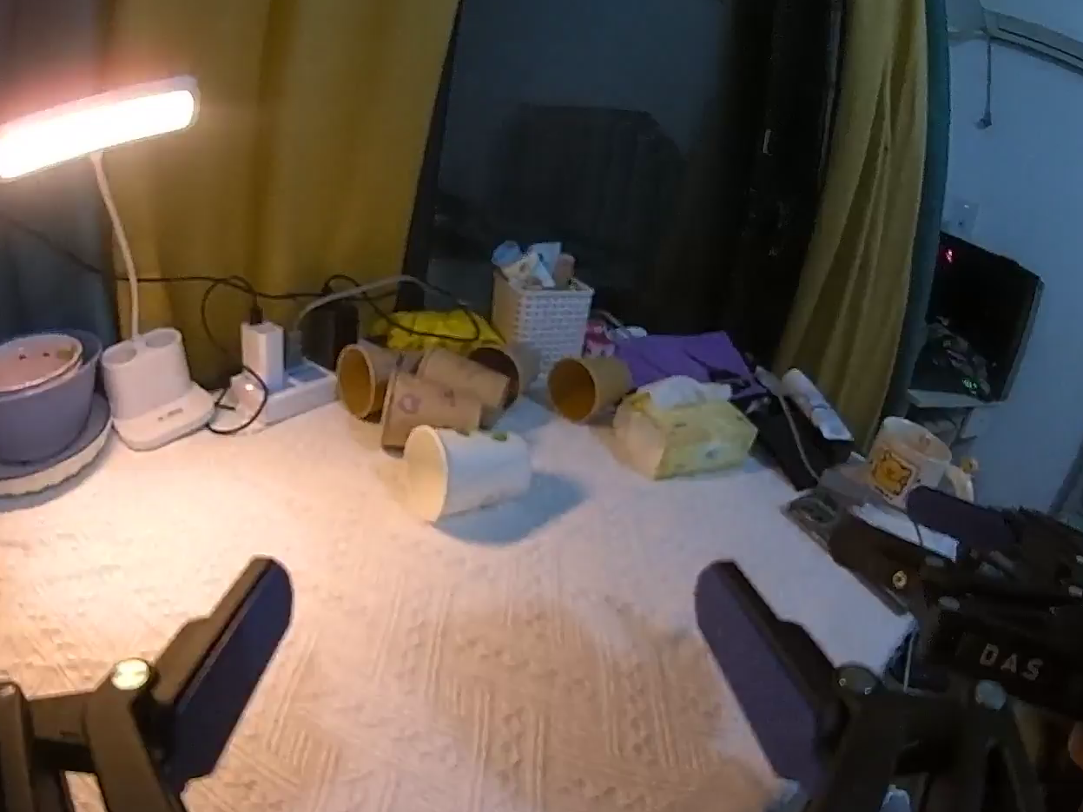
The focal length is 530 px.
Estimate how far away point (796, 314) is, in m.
1.013
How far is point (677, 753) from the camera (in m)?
0.241
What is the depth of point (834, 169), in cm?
84.4
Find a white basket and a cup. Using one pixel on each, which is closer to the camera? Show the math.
White basket: pixel (544, 317), depth ≈ 61.0 cm
Cup: pixel (457, 474), depth ≈ 37.1 cm
Depths: 37.1 < 61.0
Closer to the camera: cup
